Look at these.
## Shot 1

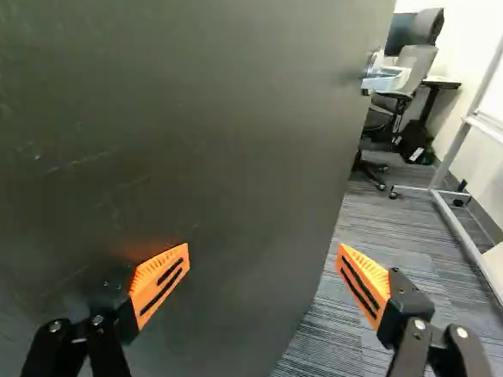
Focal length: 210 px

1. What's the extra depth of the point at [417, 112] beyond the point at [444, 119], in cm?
40
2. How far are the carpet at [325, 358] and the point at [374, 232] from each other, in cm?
89
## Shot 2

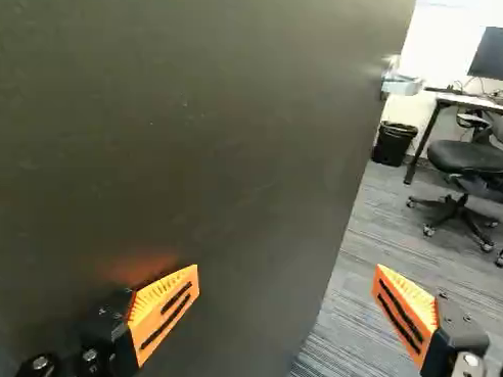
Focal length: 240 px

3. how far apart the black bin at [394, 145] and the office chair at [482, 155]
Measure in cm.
114
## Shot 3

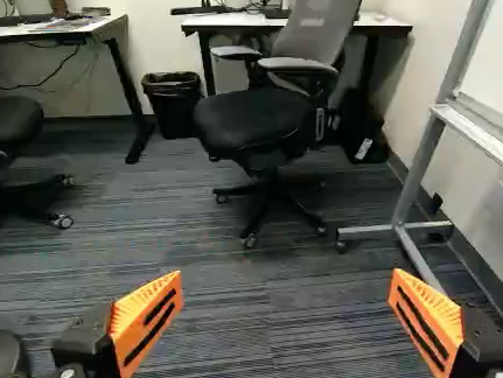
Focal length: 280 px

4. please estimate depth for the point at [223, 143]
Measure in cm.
100
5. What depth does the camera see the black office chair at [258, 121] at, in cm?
106
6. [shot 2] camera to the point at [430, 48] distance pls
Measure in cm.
219
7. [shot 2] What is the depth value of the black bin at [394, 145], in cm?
252
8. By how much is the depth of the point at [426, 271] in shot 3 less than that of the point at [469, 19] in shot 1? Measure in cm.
93
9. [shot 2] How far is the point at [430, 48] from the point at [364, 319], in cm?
247
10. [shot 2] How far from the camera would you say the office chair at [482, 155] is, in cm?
140
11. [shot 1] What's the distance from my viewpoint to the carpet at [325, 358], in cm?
78
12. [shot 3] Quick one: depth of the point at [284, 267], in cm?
117
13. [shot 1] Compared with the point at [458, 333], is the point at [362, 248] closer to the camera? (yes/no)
no
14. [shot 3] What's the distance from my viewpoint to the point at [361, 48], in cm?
199
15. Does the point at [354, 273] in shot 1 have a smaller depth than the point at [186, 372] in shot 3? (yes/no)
yes
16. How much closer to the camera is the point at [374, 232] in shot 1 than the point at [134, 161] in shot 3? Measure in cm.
59
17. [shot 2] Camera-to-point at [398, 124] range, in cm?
256
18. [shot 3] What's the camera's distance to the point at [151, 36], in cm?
201
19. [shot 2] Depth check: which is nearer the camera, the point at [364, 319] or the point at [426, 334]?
point at [426, 334]
